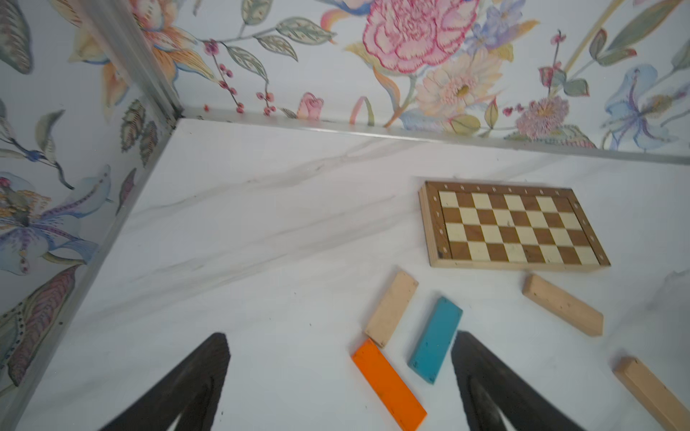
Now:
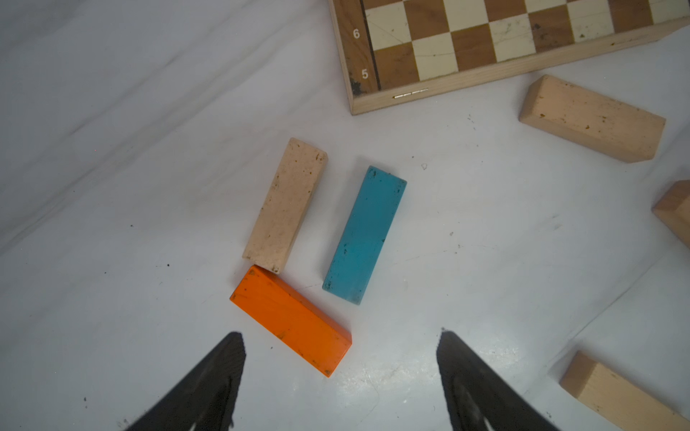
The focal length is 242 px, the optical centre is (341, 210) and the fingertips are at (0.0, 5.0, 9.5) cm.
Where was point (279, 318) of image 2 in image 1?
[380, 380]
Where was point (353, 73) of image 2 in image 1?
[439, 247]
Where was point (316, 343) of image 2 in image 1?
[403, 406]
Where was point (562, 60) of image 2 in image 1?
[541, 269]
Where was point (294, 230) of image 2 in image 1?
[396, 322]
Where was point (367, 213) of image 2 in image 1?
[441, 323]
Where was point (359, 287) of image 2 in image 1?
[434, 371]
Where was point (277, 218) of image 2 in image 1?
[388, 312]
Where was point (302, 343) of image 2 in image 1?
[393, 404]
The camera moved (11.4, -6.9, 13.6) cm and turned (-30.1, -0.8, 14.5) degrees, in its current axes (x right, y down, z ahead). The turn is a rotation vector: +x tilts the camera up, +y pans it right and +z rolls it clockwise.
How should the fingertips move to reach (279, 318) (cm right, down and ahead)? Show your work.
In image 1: (380, 380)
Lens distortion: small
Corrected for the turn = (380, 380) rotated by (30.1, 0.8, -14.5) degrees = (396, 220)
Parallax in x = 396 − 279 = 117 px
Pixels from centre = 396 − 341 = 55 px
Depth = (focal length × move right − pixels from centre × move ahead) ÷ parallax = (242 × 11.4 − 55 × 13.6) ÷ 117 = (2758.8 − 748) ÷ 117 = 2010.8 ÷ 117 = 17.2 cm
Right of the camera ≈ -4.4 cm
Down from the camera ≈ 7.2 cm
From the fingertips = (right, down, depth) − fingertips = (-4.4, 7.2, 17.2) − (0.0, 5.0, 9.5) = (-4.4, 2.2, 7.7) cm
Between the fingers? no
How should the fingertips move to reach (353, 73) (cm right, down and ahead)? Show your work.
In image 1: (439, 247)
Lens distortion: small
Corrected for the turn = (439, 247) rotated by (30.1, 0.8, -14.5) degrees = (442, 86)
Parallax in x = 442 − 353 = 89 px
Pixels from centre = 442 − 341 = 101 px
Depth = (focal length × move right − pixels from centre × move ahead) ÷ parallax = (242 × 11.4 − 101 × 13.6) ÷ 89 = (2758.8 − 1373.6) ÷ 89 = 1385.2 ÷ 89 = 15.6 cm
Right of the camera ≈ 0.7 cm
Down from the camera ≈ -8.3 cm
From the fingertips = (right, down, depth) − fingertips = (0.7, -8.3, 15.6) − (0.0, 5.0, 9.5) = (0.7, -13.3, 6.1) cm
Between the fingers? no
